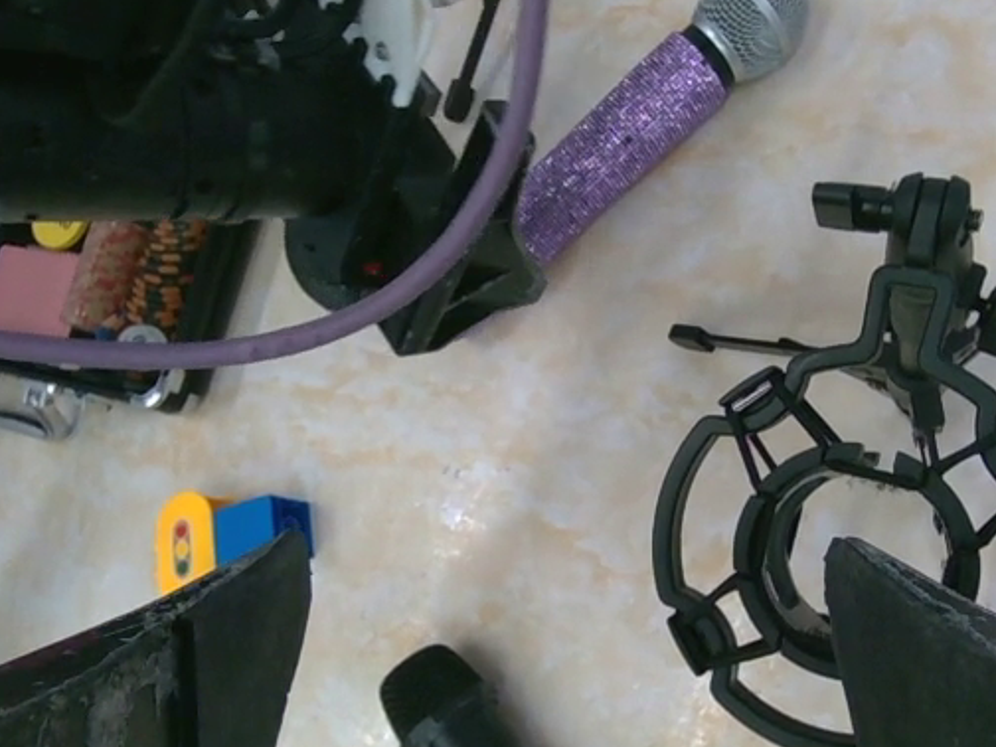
[request] What's the left-right separation from the fingertips to the purple microphone near (x=744, y=36), in inches? Digits only. Positive means left.
[reply] -3.0
[request] Give the straight-line distance between the mic near (x=433, y=694) and the tool tip. Report lengths in inches. Digits only.
[reply] 9.8
[request] How far forward until the jaws are level with the purple microphone near (x=744, y=36), in inches? Digits only.
[reply] 12.3
